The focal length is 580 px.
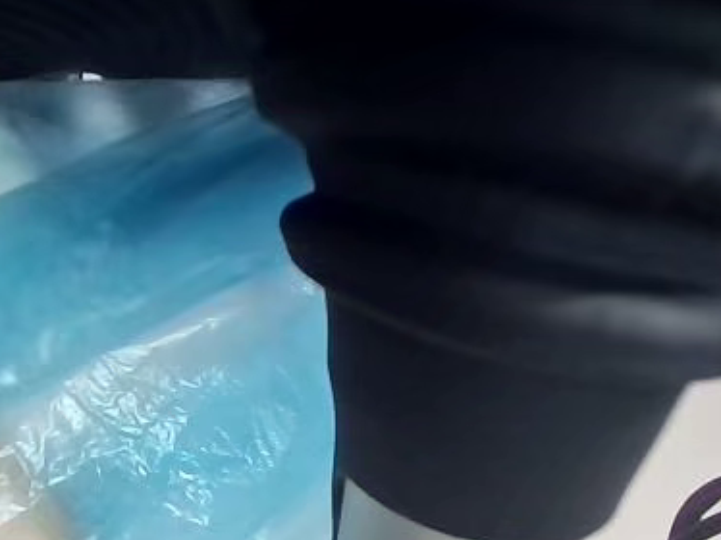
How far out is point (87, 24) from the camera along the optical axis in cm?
8.6

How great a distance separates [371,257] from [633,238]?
0.080 feet

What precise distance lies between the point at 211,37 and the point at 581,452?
2.82 inches

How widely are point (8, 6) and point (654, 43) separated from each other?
0.084 metres

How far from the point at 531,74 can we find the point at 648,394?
0.037 metres

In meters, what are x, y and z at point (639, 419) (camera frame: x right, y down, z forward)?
(0.032, 0.017, 0.070)

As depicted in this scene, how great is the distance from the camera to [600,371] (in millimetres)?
63

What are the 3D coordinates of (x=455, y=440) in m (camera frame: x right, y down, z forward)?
(0.012, 0.021, 0.071)

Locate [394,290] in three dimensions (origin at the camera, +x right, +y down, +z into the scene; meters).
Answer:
(0.004, 0.002, 0.064)

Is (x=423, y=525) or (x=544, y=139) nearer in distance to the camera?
(x=544, y=139)

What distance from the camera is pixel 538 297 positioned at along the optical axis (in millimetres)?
59

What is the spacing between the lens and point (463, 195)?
0.192 ft

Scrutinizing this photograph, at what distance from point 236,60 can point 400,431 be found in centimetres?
5.8

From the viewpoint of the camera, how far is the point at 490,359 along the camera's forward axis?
0.063 meters

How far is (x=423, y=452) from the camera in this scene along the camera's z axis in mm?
73

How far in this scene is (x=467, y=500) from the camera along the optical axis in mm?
74

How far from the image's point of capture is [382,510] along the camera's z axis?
0.081 metres

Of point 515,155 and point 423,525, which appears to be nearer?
point 515,155

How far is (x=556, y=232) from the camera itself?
5.7 cm

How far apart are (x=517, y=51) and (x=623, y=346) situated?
0.030 m
